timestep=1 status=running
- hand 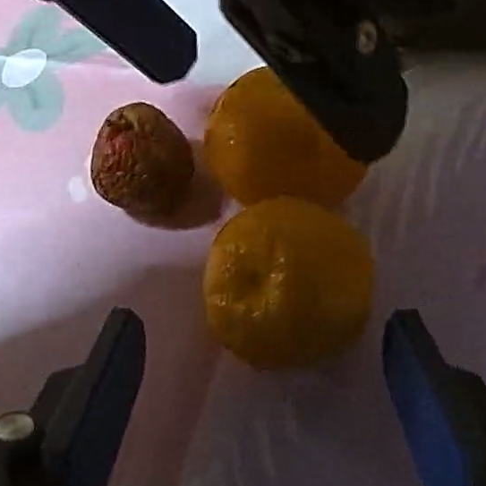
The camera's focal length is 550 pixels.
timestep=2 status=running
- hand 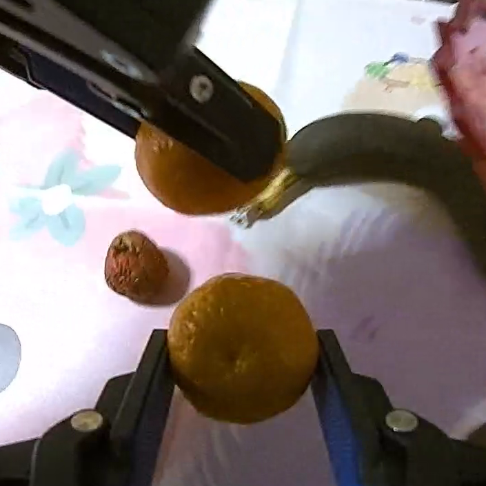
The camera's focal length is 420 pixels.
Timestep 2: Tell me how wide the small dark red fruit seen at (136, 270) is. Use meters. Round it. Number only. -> 0.03
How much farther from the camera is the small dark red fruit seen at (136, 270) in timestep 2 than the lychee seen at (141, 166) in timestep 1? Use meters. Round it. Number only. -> 0.04
